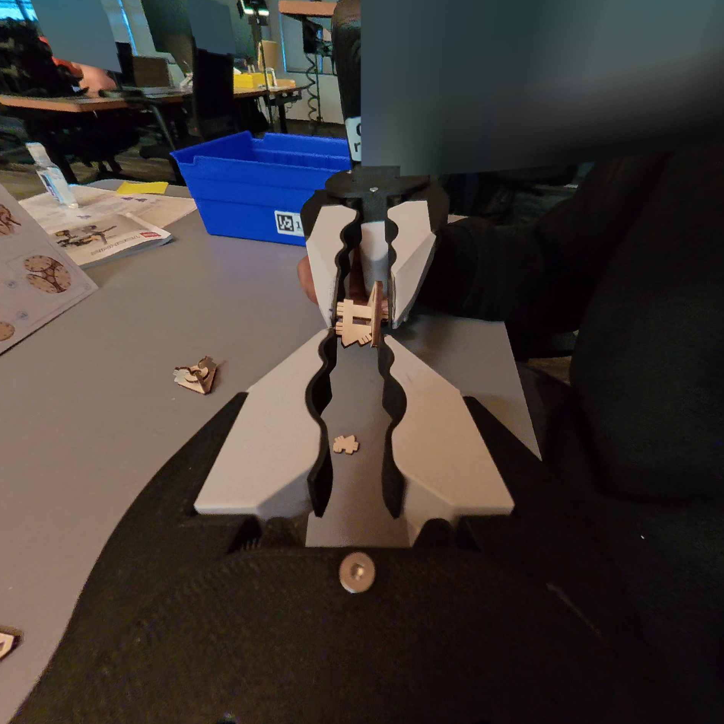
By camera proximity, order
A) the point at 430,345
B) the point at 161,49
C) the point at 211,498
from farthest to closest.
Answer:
1. the point at 161,49
2. the point at 430,345
3. the point at 211,498

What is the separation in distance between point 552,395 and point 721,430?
0.426 ft

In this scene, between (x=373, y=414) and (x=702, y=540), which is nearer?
(x=702, y=540)

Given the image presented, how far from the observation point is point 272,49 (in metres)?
3.276

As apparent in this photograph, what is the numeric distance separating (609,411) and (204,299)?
0.370 meters

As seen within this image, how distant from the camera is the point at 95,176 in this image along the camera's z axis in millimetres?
2410

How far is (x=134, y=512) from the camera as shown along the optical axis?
0.204 feet

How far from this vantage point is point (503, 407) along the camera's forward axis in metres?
0.245

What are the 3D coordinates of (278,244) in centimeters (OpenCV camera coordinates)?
(-12.2, -17.2, 44.9)

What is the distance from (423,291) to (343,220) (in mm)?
156

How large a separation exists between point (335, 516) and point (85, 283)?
363 millimetres

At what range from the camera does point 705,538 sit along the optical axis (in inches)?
5.42

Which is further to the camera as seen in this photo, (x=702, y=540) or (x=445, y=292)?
(x=445, y=292)

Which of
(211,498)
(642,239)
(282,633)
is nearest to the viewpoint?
(282,633)

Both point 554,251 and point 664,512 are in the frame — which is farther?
point 554,251

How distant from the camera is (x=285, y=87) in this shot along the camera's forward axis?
3572mm

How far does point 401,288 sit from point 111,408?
231 mm

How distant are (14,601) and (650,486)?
1.056 ft

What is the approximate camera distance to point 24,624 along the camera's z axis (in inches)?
5.47

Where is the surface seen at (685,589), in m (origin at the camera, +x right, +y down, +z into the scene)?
(0.144, 0.102, 0.136)

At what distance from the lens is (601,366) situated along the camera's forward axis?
0.669ft

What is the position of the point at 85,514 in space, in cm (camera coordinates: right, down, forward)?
(-15.8, 8.7, 17.4)

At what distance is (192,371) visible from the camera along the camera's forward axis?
243 mm
